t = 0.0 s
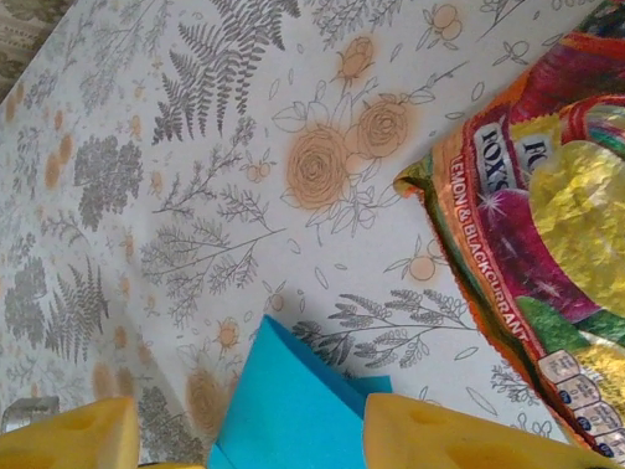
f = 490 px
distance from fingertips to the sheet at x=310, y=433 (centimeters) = 15.6
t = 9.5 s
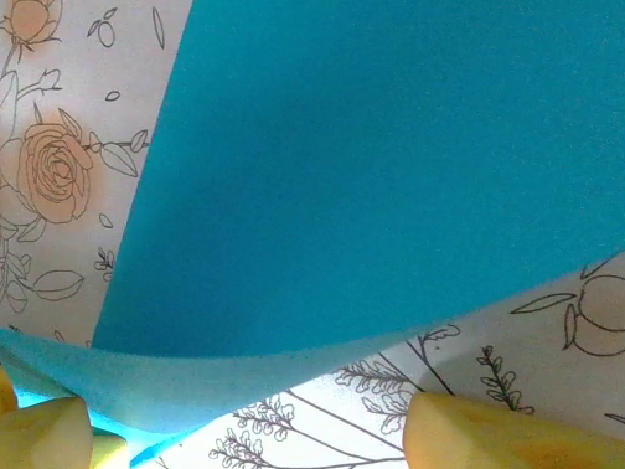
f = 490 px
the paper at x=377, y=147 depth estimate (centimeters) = 8.5
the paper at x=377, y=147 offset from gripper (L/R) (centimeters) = 2.2 to the right
